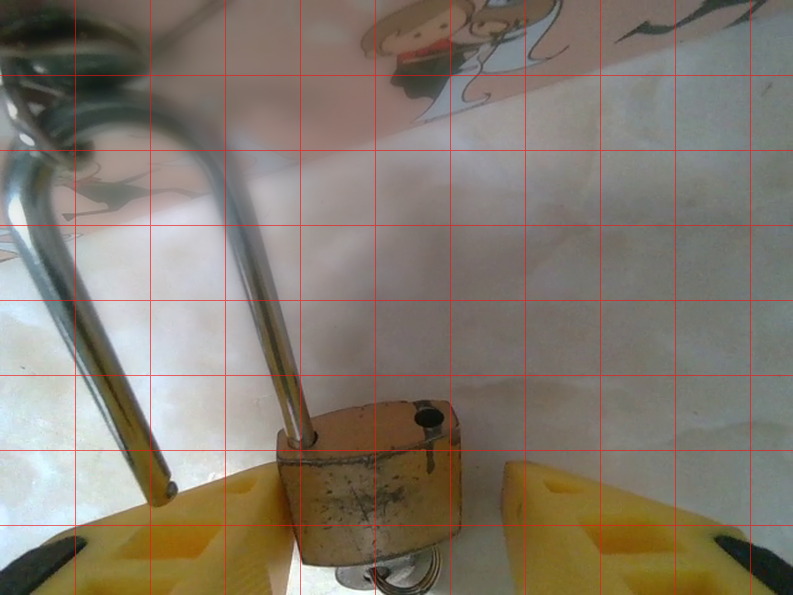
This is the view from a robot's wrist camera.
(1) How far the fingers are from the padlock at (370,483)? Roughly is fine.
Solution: 2 centimetres
